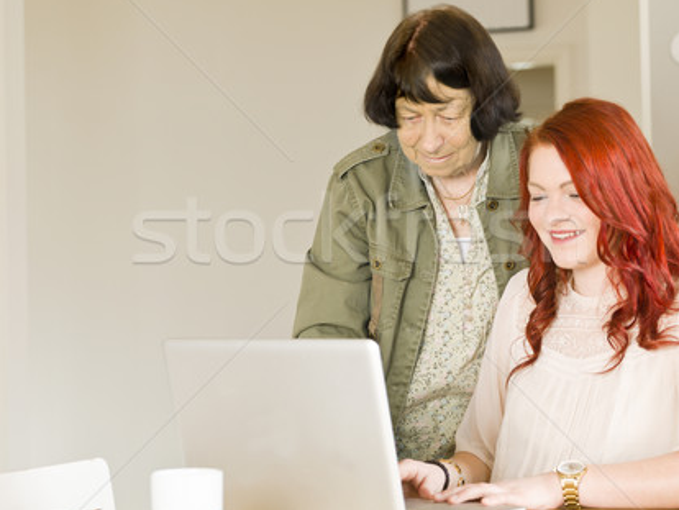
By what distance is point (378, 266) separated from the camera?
89.2 inches

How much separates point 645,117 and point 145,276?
2.58 m

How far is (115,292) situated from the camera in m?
4.86

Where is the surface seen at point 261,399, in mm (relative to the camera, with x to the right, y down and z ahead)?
(-92, 170, 1375)

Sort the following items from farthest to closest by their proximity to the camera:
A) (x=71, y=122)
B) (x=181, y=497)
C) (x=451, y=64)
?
(x=71, y=122) > (x=451, y=64) > (x=181, y=497)

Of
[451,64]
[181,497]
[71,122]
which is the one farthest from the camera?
[71,122]

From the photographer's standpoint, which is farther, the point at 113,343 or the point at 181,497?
the point at 113,343

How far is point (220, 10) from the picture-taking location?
4.96 m

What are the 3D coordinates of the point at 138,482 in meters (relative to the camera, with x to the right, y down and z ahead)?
(-0.82, 0.93, 4.79)

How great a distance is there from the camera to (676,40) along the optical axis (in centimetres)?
288

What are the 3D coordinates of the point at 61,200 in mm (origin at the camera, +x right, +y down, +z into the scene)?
(-1122, -219, 4707)

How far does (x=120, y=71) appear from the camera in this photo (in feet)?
16.0

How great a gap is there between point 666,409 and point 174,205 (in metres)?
3.48

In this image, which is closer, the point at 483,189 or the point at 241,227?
the point at 483,189

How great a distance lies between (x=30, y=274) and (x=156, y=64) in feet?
3.43

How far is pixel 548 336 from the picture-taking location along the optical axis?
1827 millimetres

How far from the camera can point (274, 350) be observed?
4.40ft

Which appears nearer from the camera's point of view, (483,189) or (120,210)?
(483,189)

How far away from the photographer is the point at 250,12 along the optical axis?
494cm

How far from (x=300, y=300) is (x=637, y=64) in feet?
7.89

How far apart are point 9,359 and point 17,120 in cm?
74

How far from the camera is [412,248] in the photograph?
224 cm

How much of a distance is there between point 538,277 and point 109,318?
3.24 meters
